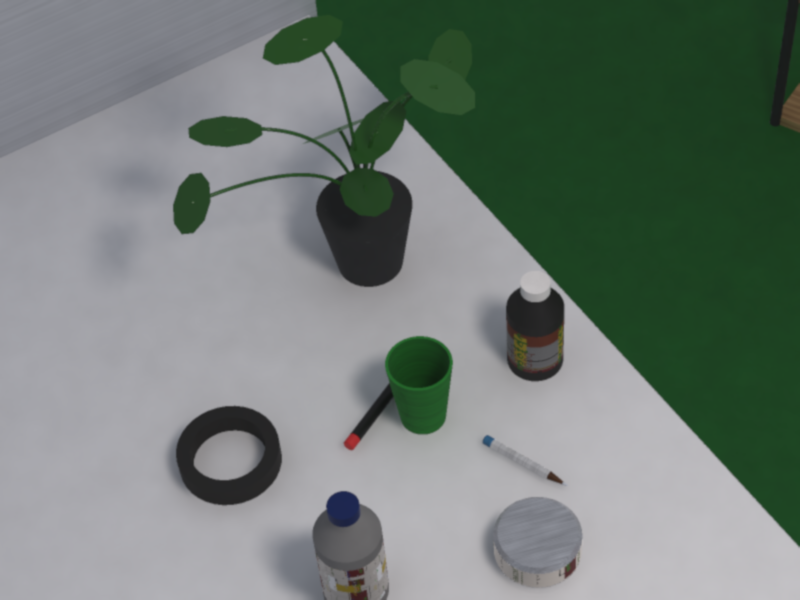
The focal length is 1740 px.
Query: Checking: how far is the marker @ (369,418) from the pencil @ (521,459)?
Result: ~16 centimetres
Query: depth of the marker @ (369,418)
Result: ~178 centimetres
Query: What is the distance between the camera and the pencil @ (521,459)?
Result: ~174 centimetres
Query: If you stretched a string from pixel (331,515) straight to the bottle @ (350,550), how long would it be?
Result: ~4 centimetres
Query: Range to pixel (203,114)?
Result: ~209 centimetres
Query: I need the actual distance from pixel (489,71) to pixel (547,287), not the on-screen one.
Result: ~139 centimetres
